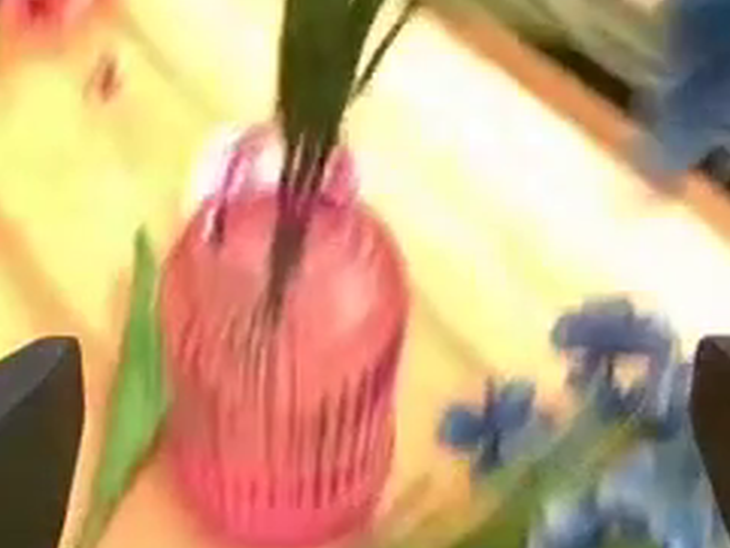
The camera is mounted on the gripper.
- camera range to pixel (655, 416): 29 cm
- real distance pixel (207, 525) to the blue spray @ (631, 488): 12 cm
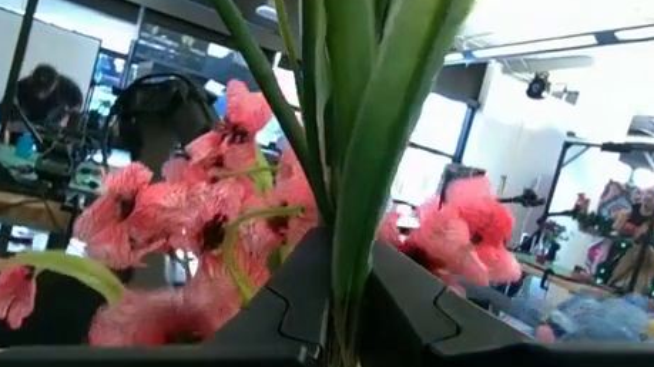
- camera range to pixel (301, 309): 7 cm
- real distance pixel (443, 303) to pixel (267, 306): 3 cm
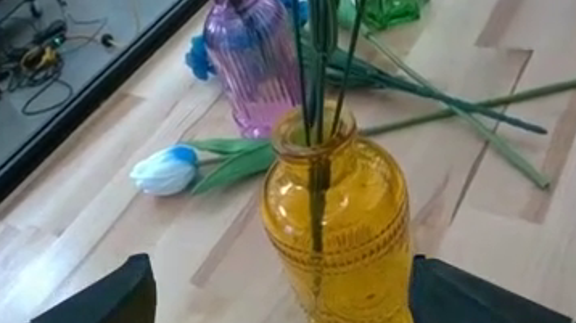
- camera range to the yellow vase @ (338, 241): 21 cm
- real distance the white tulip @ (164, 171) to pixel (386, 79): 18 cm
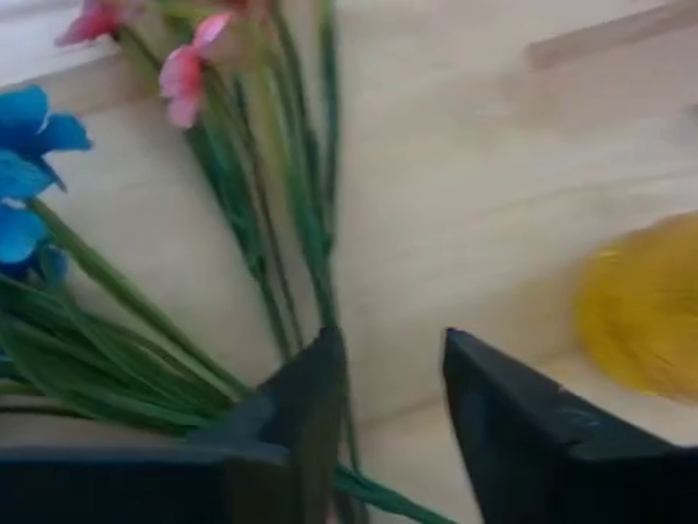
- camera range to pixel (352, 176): 18 cm
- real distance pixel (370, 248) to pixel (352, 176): 3 cm
